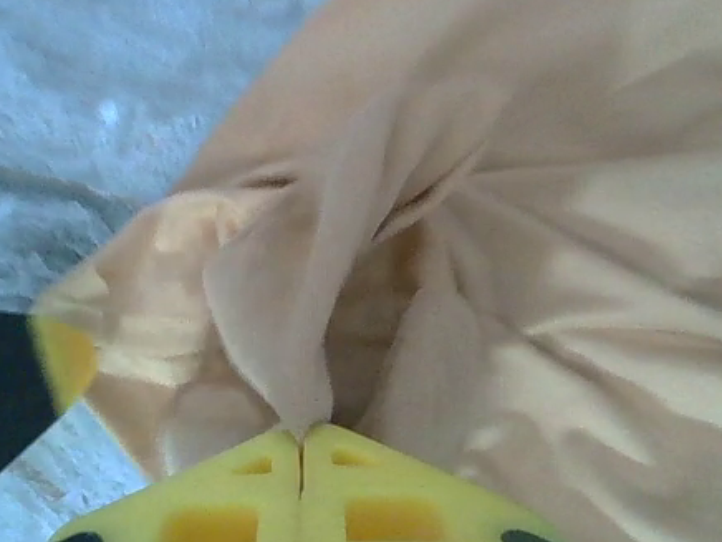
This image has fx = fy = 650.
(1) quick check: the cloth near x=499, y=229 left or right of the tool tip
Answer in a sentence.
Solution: To grasp the cloth, the jaws have to slide right.
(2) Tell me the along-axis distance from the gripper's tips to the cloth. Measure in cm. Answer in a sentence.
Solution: In the gripper's forward direction, the gap from the tips to the cloth measures 13.5cm.
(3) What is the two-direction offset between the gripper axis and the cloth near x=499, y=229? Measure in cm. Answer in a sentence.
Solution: The sideways and vertical offset from the gripper's axis to the cloth near x=499, y=229 is 7.2cm right and 2.9cm down.
